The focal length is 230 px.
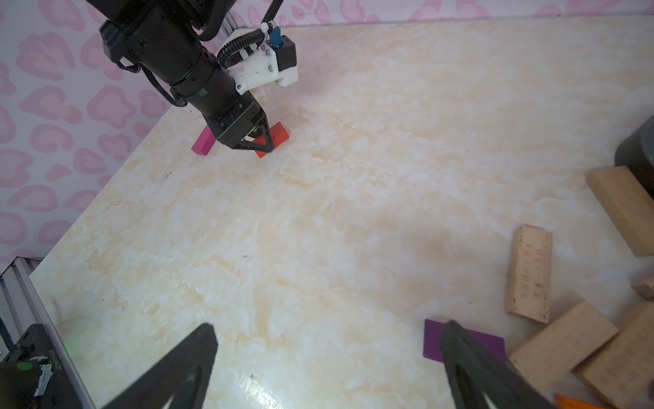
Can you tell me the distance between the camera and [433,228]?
25.5 centimetres

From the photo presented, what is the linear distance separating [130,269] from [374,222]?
0.40 m

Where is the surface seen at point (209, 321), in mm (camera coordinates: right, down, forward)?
(-145, 138, 290)

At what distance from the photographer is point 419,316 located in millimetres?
224

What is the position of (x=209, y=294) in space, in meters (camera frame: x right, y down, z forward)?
(-0.154, 0.112, 0.307)

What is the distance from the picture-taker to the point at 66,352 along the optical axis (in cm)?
33.9

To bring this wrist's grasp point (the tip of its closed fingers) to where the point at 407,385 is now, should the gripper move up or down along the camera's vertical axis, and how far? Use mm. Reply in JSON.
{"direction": "down", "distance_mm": 100}

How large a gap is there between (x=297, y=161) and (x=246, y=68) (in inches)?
5.30

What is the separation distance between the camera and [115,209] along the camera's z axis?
1.488 ft

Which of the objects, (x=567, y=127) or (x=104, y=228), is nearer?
(x=567, y=127)

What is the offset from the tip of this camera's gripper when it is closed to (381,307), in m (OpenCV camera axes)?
(0.059, 0.048, 0.143)

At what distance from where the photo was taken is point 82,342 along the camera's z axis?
338mm

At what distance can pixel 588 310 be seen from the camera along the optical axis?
179 millimetres

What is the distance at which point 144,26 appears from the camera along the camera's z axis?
184mm

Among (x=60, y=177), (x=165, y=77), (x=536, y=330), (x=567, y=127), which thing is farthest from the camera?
(x=60, y=177)

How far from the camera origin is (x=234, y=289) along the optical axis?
29.8 cm

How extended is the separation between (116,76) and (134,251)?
0.41 meters

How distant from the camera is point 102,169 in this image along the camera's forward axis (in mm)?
558

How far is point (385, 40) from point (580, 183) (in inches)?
14.04

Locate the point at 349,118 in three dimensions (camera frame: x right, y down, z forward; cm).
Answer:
(4.0, -12.9, 36.6)

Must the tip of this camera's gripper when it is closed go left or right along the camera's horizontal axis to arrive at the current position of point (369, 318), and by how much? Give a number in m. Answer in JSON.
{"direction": "right", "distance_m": 0.047}

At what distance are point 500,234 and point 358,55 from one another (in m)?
0.36

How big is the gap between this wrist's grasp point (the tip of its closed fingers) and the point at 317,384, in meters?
0.17

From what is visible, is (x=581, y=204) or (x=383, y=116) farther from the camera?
(x=383, y=116)

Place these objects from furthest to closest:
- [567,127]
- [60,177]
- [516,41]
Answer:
[60,177]
[516,41]
[567,127]

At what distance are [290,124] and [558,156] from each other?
0.36 m
